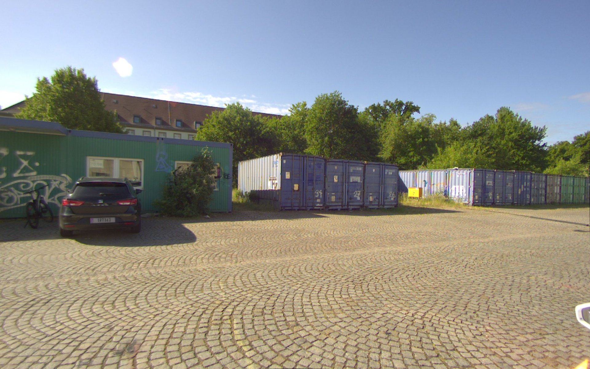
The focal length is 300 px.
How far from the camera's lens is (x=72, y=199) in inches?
274

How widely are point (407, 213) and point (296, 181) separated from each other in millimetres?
5436

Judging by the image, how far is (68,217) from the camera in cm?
679

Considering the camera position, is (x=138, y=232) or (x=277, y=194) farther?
(x=277, y=194)

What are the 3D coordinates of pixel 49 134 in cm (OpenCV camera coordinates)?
(-854, -172, 1040)

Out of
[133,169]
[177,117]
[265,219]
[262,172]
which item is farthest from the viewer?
[177,117]

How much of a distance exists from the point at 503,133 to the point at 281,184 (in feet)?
190

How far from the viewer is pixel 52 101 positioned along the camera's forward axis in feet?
99.6

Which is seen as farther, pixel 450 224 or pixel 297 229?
pixel 450 224

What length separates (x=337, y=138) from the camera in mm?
44334

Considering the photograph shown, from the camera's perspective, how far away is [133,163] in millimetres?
11926

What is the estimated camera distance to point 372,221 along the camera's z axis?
1132cm

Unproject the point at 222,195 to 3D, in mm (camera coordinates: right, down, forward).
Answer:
(-3310, 378, 13436)

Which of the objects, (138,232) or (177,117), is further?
(177,117)

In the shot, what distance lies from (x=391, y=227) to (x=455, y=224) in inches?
115

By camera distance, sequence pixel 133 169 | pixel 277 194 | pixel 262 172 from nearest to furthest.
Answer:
pixel 133 169, pixel 277 194, pixel 262 172

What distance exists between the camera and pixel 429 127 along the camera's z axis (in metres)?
50.4

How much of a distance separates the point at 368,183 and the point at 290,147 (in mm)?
20556

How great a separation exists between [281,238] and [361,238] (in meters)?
2.23

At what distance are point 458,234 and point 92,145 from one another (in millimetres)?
12876

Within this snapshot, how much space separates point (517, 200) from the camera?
2410 centimetres

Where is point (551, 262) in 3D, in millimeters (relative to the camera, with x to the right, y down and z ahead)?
(4950, 1419, 5886)

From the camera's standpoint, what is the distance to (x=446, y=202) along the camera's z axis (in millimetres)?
20997
